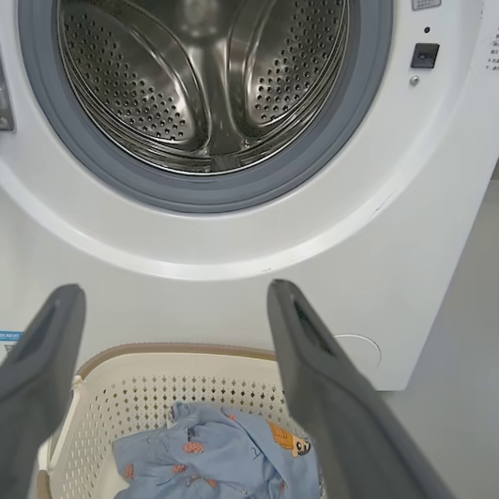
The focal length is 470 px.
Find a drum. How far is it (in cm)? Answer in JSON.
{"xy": [204, 48], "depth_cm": 43.3}
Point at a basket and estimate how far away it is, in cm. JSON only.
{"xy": [114, 405], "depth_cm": 55.0}
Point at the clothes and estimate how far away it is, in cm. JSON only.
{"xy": [218, 475], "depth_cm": 43.4}
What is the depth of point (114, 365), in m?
0.533
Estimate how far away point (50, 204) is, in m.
0.481
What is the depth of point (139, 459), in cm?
52.3
